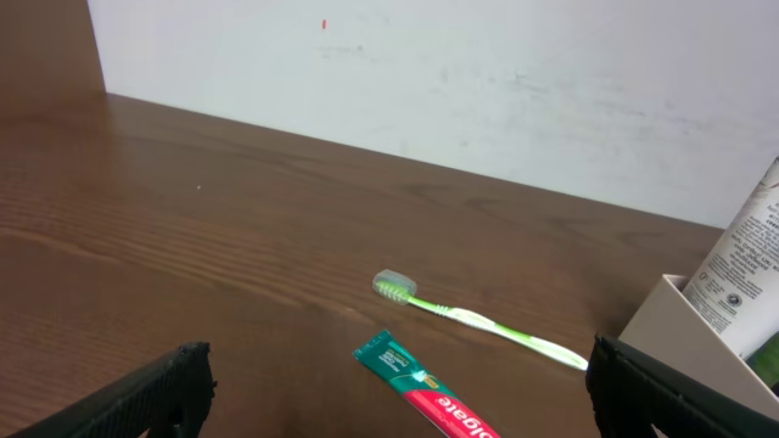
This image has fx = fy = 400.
Question: In a mirror-image copy of this photo, is the white tube to the right or left of the toothpaste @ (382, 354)?
Answer: left

Question: Sliding the white tube straight sideways in the image until it meets the toothpaste, which direction would it travel: left or right?
Answer: left

